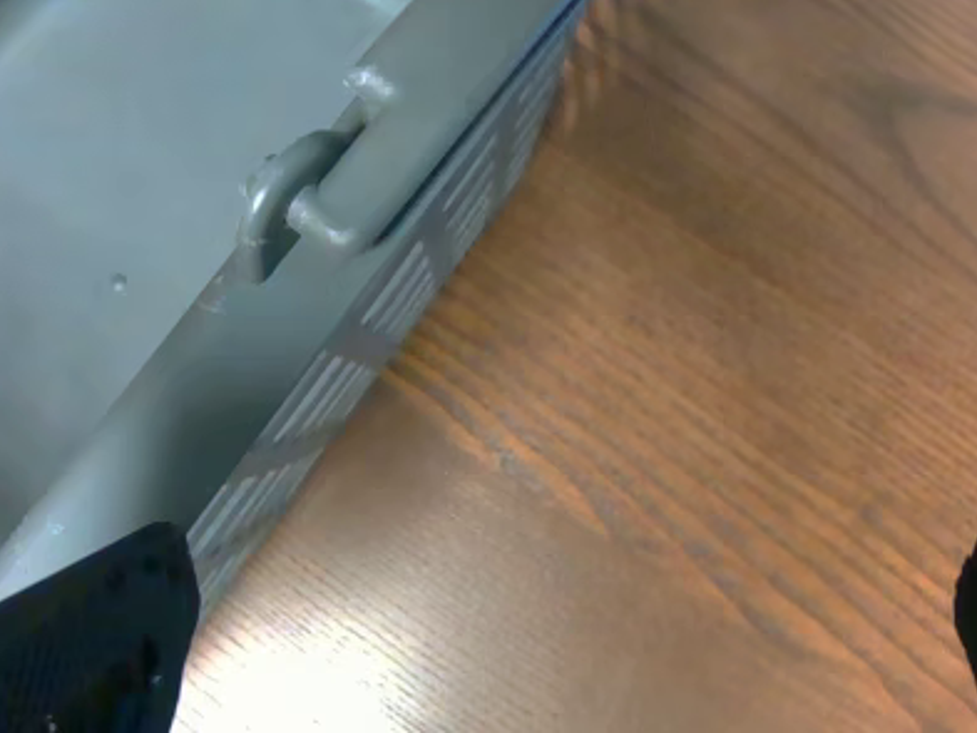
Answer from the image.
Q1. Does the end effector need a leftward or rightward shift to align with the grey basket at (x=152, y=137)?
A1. Left.

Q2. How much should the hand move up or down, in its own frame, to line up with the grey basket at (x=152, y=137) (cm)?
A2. 3.0cm down.

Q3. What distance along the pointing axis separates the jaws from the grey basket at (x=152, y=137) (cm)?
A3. 29.7cm forward.

